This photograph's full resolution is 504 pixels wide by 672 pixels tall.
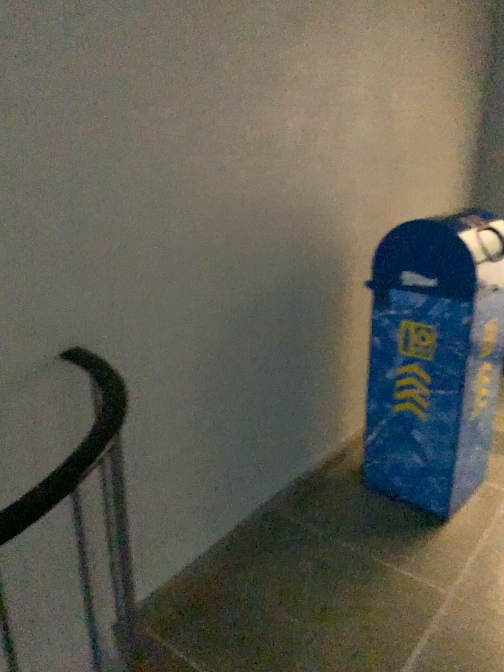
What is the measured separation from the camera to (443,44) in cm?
248

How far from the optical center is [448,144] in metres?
2.75

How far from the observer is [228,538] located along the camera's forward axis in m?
1.96

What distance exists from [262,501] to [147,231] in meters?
1.15

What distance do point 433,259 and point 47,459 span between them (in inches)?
52.5

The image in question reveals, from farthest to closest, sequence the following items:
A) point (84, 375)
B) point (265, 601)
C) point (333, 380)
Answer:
point (333, 380)
point (265, 601)
point (84, 375)

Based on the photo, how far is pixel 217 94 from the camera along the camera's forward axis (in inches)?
58.6

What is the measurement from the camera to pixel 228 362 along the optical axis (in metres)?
1.76

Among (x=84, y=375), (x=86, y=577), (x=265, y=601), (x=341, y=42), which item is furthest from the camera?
(x=341, y=42)

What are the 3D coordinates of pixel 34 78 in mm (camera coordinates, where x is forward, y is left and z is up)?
(1102, 423, 487)

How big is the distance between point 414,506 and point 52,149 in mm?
1792

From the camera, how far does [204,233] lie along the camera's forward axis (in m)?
1.56

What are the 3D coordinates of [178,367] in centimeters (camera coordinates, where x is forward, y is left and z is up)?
(159, 20, -11)

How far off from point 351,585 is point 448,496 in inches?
20.9

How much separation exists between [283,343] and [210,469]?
1.64 feet

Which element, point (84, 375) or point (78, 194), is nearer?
point (78, 194)

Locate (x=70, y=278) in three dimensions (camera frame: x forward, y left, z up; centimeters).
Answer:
(125, 40, 11)

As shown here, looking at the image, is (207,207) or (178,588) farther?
(178,588)

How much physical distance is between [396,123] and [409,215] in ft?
1.47

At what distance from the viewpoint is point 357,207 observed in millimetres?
2182

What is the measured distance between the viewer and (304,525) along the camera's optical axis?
208cm

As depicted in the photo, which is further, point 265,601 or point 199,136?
point 265,601

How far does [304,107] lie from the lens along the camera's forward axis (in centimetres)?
179
